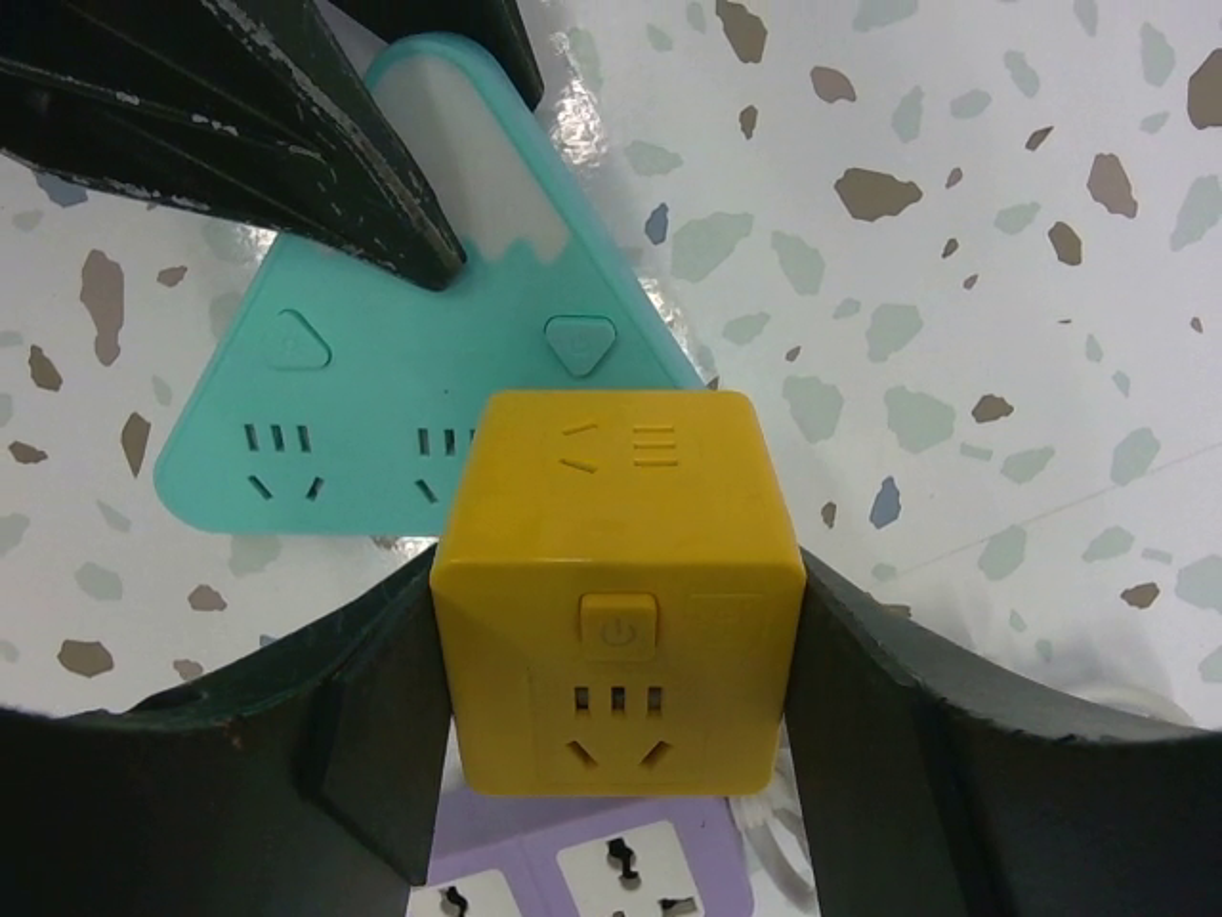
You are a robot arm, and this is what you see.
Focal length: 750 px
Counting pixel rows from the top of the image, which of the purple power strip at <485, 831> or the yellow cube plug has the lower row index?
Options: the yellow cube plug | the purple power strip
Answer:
the yellow cube plug
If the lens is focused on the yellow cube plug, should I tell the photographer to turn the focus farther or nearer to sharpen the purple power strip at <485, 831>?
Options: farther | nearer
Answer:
farther
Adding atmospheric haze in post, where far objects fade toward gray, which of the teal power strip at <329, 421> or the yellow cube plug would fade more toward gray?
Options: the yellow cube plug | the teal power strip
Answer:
the teal power strip
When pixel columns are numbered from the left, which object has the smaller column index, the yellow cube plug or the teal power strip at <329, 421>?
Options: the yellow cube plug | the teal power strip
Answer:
the teal power strip
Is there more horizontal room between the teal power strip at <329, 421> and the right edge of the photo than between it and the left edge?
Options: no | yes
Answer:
yes
